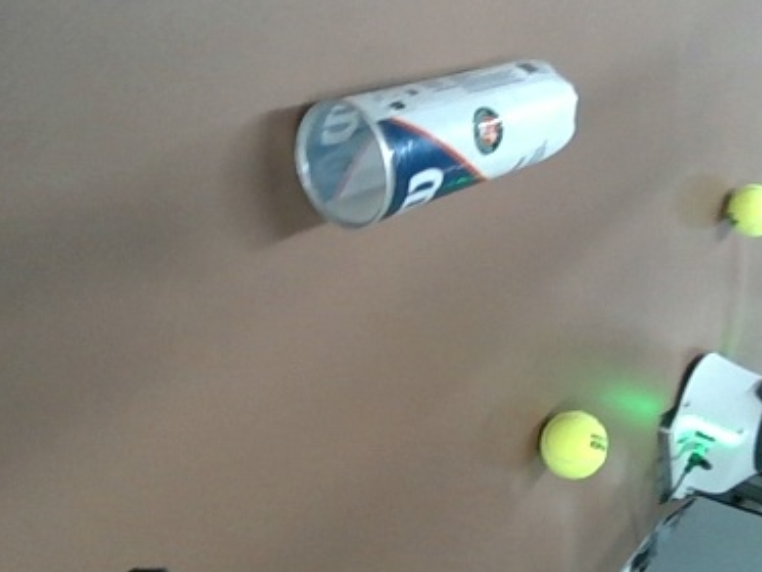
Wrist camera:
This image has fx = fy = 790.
required jaw opening for the tennis can (cm) = 7.2
